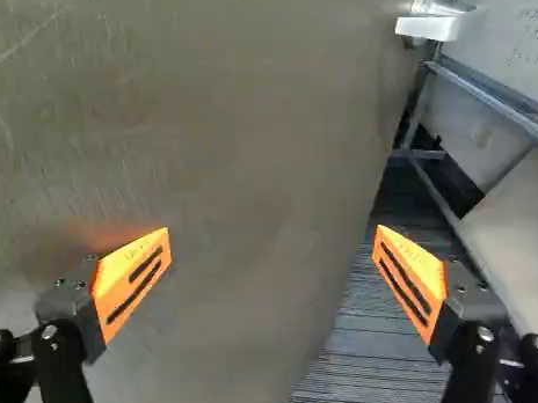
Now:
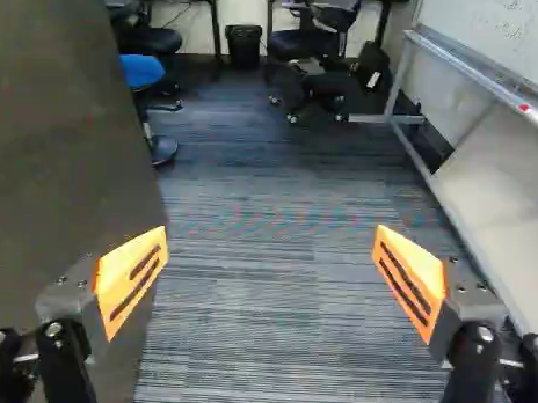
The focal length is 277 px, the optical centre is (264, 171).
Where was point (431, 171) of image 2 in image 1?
[458, 216]
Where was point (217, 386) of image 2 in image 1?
out of view
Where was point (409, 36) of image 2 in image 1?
[433, 68]
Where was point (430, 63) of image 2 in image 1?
[455, 97]
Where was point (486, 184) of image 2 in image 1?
[526, 240]
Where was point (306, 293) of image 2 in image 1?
[317, 367]
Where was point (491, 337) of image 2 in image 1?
on the gripper
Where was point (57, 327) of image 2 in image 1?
on the gripper
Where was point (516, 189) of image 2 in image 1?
out of view
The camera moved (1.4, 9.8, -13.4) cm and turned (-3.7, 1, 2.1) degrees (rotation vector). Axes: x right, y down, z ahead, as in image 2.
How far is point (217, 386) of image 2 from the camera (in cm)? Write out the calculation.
In image 1: out of view, so can't triangulate
Depth ≈ 82.5 cm
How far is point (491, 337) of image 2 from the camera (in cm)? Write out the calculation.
In image 1: it moves with the camera, so can't triangulate
Depth ≈ 10.1 cm
